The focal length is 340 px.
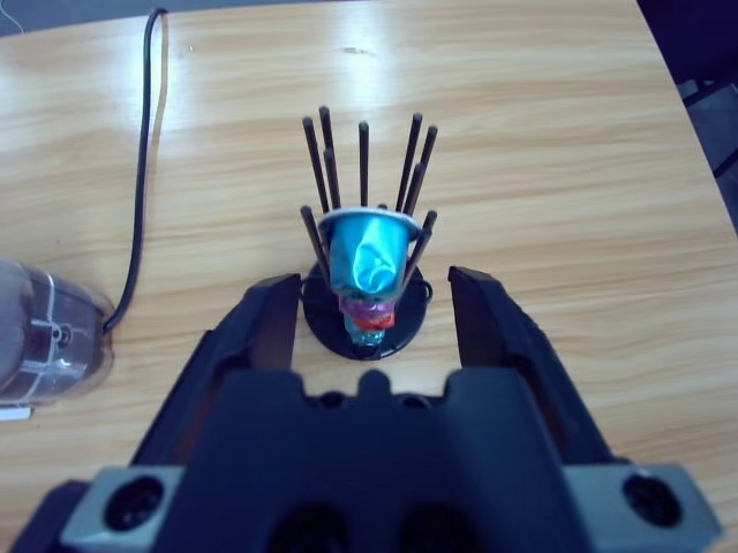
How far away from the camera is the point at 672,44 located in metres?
0.786

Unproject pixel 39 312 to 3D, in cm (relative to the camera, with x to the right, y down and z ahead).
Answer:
(-21.9, 1.3, 21.6)

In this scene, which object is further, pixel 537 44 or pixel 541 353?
pixel 537 44

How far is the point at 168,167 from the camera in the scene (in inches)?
13.05

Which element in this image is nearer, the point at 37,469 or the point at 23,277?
the point at 23,277

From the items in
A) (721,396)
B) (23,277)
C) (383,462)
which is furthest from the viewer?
(721,396)

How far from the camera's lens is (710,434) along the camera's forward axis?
29.7 cm

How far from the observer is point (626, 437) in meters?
0.293

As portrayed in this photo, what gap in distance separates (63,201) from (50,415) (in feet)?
0.639

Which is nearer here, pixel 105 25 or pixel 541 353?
pixel 541 353

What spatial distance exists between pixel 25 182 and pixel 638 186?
613 mm

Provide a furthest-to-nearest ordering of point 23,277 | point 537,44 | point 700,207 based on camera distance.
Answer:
1. point 537,44
2. point 700,207
3. point 23,277

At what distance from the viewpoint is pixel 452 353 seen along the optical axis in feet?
0.997

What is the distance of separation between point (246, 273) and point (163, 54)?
269mm

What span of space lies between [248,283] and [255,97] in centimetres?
20.2

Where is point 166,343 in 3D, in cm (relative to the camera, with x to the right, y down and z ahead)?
(-18.0, 4.4, 29.2)

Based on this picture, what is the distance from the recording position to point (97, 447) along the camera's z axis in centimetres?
26.9

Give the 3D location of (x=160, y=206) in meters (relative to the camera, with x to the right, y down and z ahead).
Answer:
(-0.204, -0.080, 0.321)

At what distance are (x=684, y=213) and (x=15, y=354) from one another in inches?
22.33

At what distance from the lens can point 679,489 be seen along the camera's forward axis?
0.147 ft

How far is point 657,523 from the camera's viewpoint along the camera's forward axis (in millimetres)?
44

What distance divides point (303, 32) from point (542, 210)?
32.5cm

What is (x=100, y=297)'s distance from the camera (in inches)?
11.50
